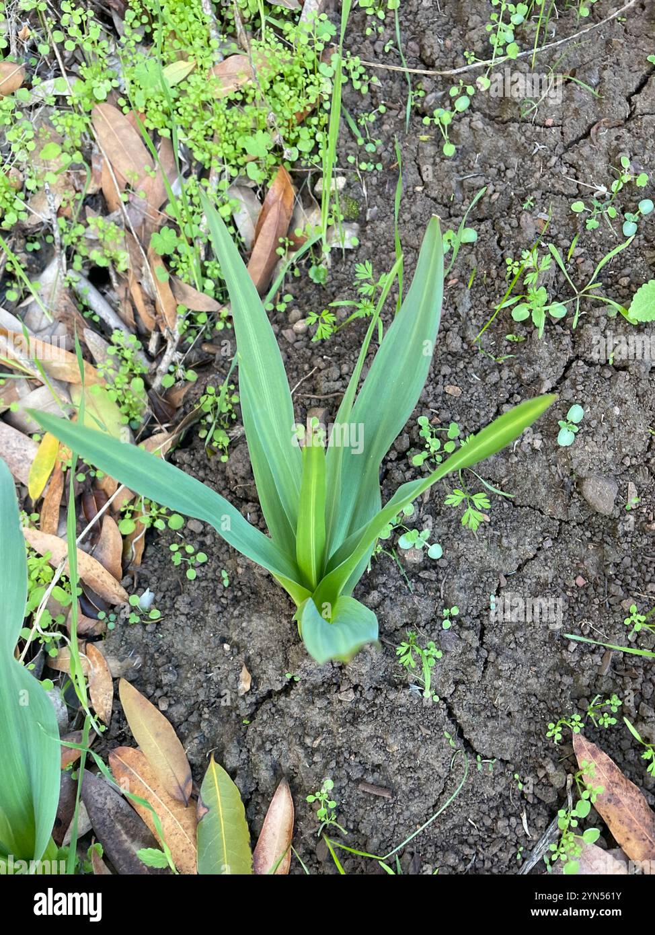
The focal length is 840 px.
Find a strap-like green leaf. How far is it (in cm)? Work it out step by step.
Pixel: (261, 389)
Opposite edges: (206, 201), (290, 549)
Size in the image = sqrt((290 - 206)**2 + (549 - 201)**2) = 358 px
Real size ~ 18.8 cm
Distance from the camera = focal length * real size / size in the image = 840 * 18.8 / 358 = 44.1 cm
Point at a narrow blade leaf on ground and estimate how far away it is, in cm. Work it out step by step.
Pixel: (222, 826)
Opposite edges: (212, 755), (228, 873)
Size in the image = sqrt((228 - 212)**2 + (873 - 755)**2) = 119 px
Real size ~ 6.6 cm
Distance from the camera = focal length * real size / size in the image = 840 * 6.6 / 119 = 46.6 cm
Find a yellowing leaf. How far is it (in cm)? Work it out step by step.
Pixel: (157, 742)
Opposite edges: (122, 679), (187, 802)
Size in the image = sqrt((187 - 122)**2 + (802 - 679)**2) = 139 px
Real size ~ 8.1 cm
Distance from the camera = focal length * real size / size in the image = 840 * 8.1 / 139 = 48.9 cm
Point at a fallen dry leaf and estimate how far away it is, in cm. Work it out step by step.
Pixel: (162, 804)
Opposite edges: (117, 747), (196, 872)
Size in the image = sqrt((196 - 117)**2 + (872 - 747)**2) = 148 px
Real size ~ 8.4 cm
Distance from the camera = focal length * real size / size in the image = 840 * 8.4 / 148 = 47.7 cm
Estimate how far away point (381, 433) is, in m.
0.448
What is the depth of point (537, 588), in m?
0.498
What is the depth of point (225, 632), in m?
0.507
